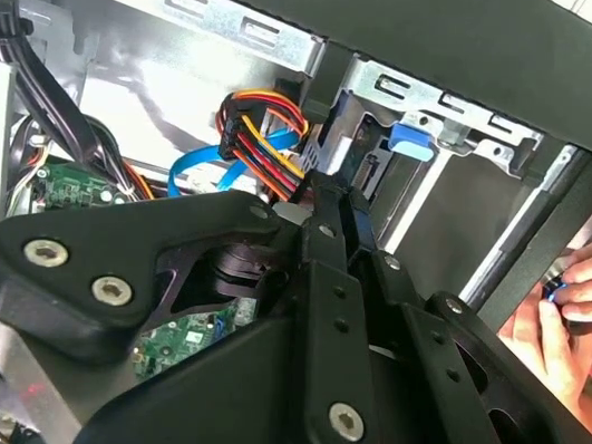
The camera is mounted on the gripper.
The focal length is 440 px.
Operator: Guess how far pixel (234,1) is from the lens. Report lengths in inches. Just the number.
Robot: 5.1
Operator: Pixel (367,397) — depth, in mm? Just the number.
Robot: 68
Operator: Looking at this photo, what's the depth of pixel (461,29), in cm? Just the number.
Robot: 13.8
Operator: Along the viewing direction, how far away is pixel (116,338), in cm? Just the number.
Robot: 6.6
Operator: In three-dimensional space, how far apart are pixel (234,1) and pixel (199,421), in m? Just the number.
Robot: 0.114
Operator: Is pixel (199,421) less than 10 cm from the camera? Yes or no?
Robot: yes
